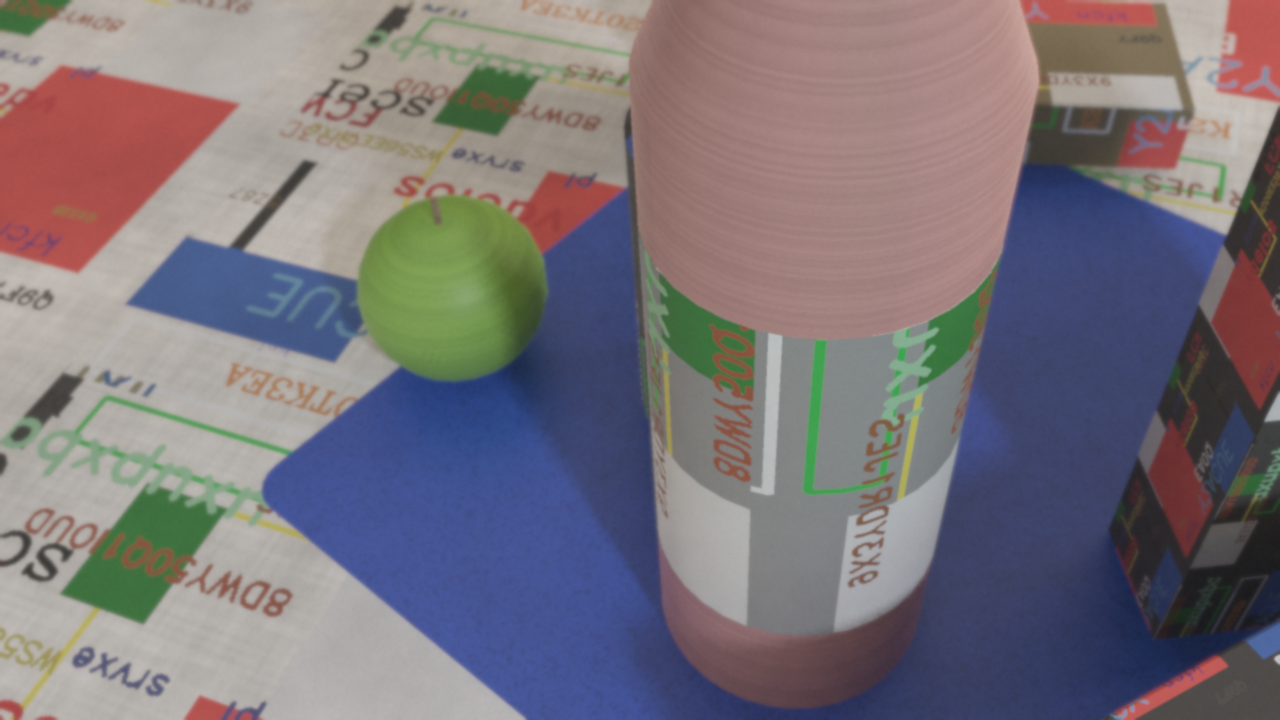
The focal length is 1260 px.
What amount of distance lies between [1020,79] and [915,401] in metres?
0.070

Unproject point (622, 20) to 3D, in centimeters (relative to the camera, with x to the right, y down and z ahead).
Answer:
(-0.8, -15.6, 58.1)

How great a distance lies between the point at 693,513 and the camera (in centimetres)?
30.1

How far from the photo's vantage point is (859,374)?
9.66 inches

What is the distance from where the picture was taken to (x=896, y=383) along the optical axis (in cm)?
25.0

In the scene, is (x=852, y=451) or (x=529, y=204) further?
(x=529, y=204)

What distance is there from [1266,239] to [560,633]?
0.700ft

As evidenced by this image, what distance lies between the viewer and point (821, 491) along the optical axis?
0.897 ft

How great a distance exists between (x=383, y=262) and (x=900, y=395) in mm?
203

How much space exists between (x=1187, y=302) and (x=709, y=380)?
0.849ft

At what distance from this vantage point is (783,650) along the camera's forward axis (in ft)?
1.070

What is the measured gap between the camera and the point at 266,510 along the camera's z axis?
15.88 inches

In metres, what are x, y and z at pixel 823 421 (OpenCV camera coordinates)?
(0.037, 0.012, 0.256)

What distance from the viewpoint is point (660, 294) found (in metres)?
0.257

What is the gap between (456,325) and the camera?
39.7 centimetres

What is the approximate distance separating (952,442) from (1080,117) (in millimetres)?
242

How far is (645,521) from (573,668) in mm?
54

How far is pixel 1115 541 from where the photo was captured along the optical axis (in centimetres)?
37.7

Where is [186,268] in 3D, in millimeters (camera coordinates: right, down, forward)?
(-173, -35, 482)

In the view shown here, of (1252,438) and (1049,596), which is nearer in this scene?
(1252,438)

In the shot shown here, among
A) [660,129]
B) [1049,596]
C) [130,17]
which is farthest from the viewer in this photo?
[130,17]

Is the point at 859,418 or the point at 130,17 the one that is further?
the point at 130,17

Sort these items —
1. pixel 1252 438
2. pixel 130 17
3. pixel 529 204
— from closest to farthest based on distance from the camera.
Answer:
pixel 1252 438
pixel 529 204
pixel 130 17
